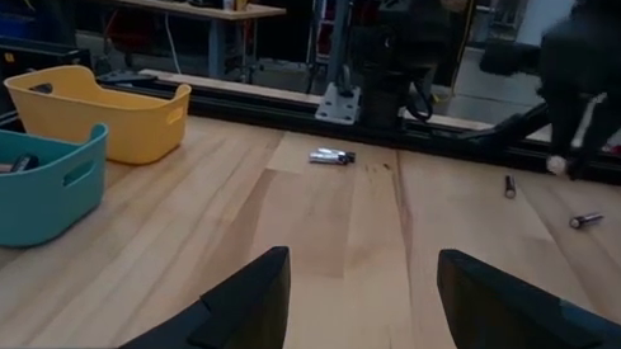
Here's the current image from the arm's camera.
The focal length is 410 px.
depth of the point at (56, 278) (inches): 10.0
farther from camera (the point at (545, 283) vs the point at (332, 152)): point at (332, 152)
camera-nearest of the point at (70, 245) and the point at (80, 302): point at (80, 302)
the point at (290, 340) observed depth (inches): 9.0
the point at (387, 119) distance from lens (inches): 20.3
